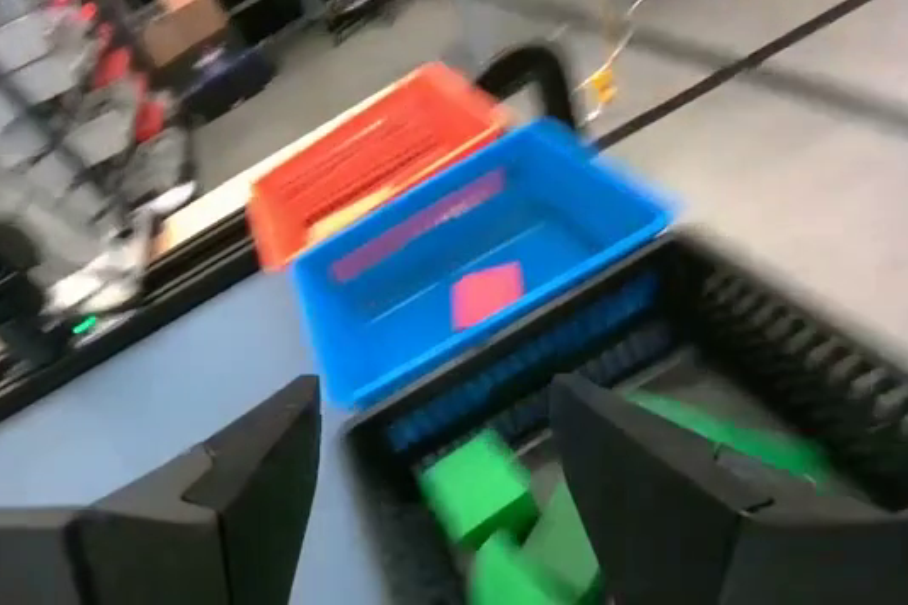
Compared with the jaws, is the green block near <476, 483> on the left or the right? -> Right.
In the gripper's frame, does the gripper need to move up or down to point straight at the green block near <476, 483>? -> Down.
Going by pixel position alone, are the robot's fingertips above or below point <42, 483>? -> Above.
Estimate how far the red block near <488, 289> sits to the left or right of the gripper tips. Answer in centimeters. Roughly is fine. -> Right 4 centimeters.
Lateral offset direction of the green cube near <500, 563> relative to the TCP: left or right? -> Right.
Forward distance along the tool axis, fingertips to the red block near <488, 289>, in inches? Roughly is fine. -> 6 inches.
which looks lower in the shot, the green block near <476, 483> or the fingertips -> The green block near <476, 483>.
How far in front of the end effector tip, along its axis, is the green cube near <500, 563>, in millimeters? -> 33 millimeters.
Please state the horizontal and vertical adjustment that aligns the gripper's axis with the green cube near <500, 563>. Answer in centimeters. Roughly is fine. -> Right 3 centimeters, down 8 centimeters.
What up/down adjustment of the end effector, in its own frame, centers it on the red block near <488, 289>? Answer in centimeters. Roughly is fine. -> Down 3 centimeters.
